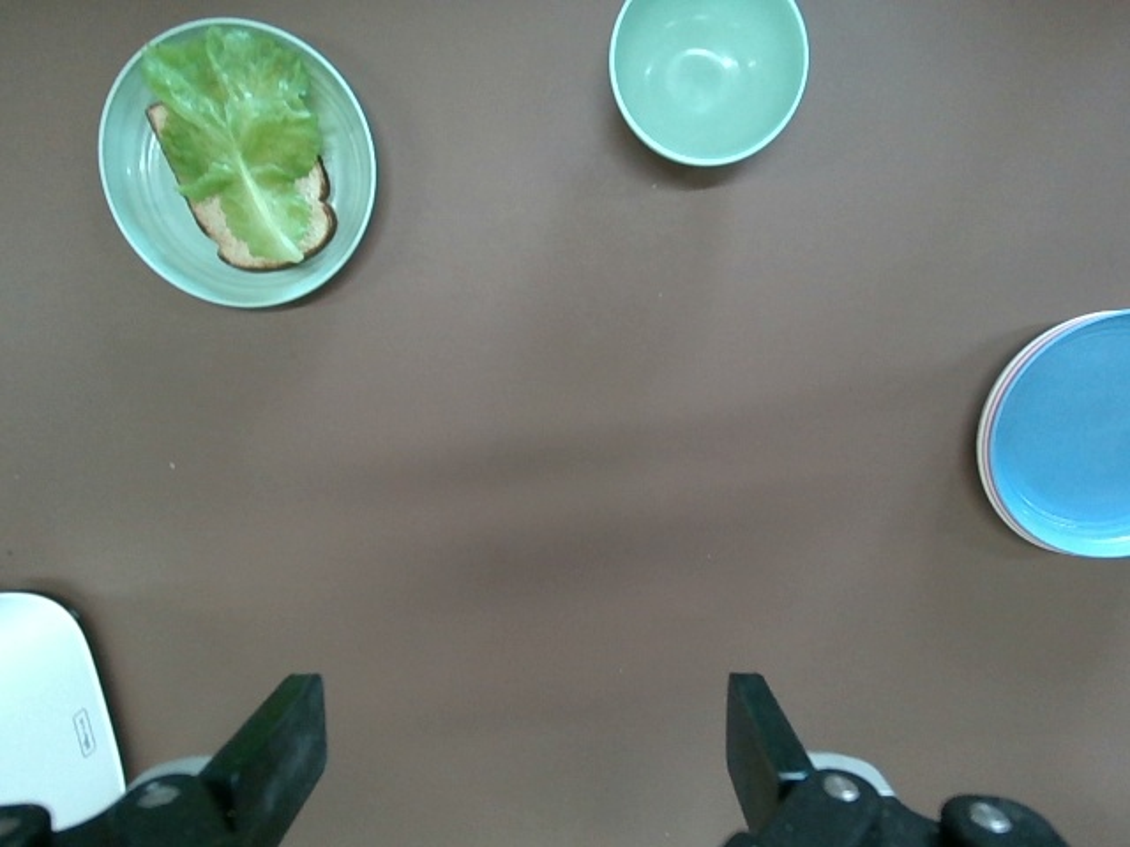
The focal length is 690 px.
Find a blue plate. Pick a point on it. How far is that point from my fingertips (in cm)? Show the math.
Where the fingertips would meet: at (527, 689), depth ≈ 16.4 cm
Blue plate: at (1056, 436), depth ≈ 54.9 cm
Ahead = object depth - fingertip depth = 54.9 - 16.4 = 38.5 cm
Right of the fingertips ≈ 40.4 cm
Down from the fingertips ≈ -5.8 cm
Straight-line distance = sqrt(ahead^2 + right^2 + down^2) = sqrt(38.5^2 + 40.4^2 + (-5.8)^2) = 56.1 cm
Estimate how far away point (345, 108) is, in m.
0.50
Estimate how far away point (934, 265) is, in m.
0.53
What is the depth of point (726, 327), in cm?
54.0
